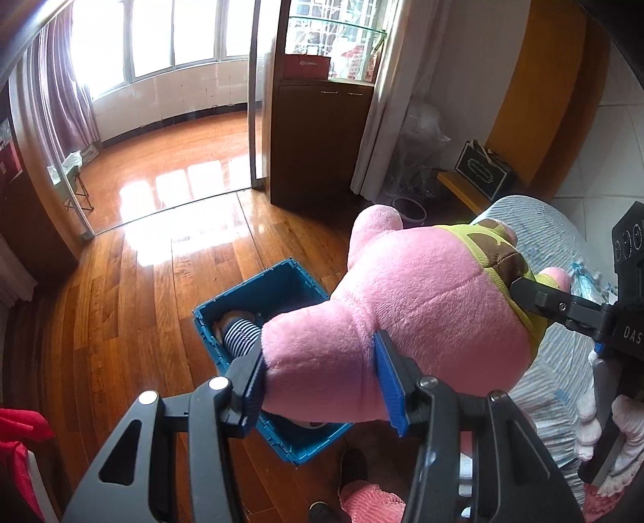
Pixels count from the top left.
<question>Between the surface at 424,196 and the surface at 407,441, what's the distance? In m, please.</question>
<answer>1.28 m</answer>
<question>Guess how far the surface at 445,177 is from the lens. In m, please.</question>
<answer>0.97 m</answer>
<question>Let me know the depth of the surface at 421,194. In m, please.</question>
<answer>1.35 m</answer>
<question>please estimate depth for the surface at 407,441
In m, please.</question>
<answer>0.78 m</answer>
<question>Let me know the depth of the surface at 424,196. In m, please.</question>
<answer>1.32 m</answer>
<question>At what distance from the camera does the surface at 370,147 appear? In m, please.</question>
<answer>1.38 m</answer>
